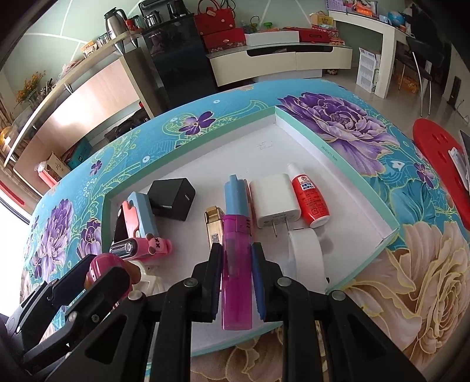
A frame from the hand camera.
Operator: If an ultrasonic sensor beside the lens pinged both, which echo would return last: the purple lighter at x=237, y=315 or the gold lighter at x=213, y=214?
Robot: the gold lighter
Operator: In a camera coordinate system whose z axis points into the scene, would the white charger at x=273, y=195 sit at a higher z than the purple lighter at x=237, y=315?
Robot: yes
